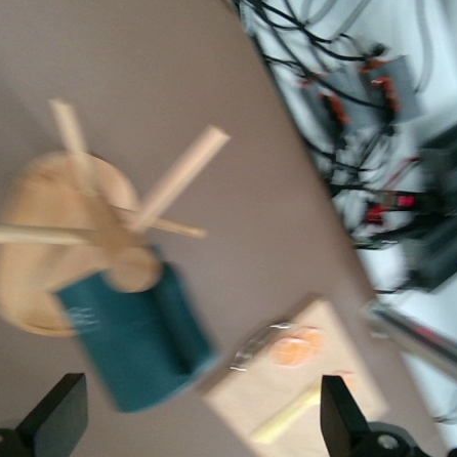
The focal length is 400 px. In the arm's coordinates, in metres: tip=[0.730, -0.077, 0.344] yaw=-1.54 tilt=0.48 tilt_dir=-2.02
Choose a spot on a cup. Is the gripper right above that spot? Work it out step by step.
Cup: pixel (139, 341)
Where the gripper would land: (150, 313)
Gap right in the picture ≈ -0.009 m
Gap up in the picture ≈ -0.018 m
Picture right, in the arm's axes = (cos(yaw), sin(yaw)) = (cos(-1.54), sin(-1.54)) = (0.031, -1.000)
Picture up, in the arm's axes = (-sin(yaw), cos(yaw)) = (1.000, 0.031)
Move = gap right · picture right + gap up · picture up = -0.009 · (0.031, -1.000) + (-0.018) · (1.000, 0.031) = (-0.018, 0.008) m
Target = tip + move = (0.730, -0.077) + (-0.018, 0.008) = (0.712, -0.069) m
Distance to move = √((-0.018)² + 0.008²) = 0.01970 m
Lined up (within 0.02 m)? 0.01970 < 0.02, so yes
